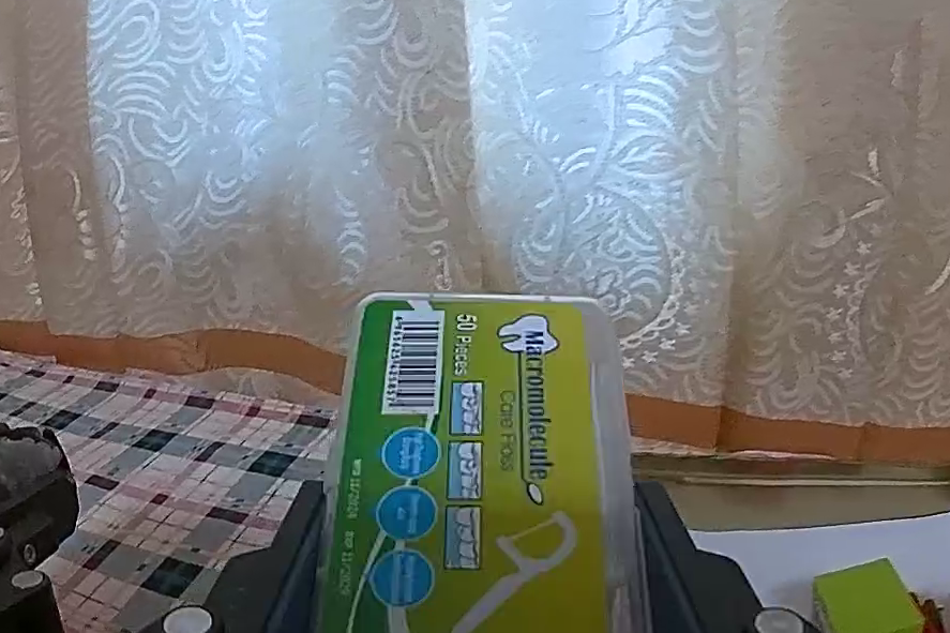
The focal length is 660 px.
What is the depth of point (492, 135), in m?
0.363
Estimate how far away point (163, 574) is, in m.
0.260
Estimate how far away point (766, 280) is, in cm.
36.2
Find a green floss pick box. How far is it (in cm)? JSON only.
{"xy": [479, 547], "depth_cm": 9.6}
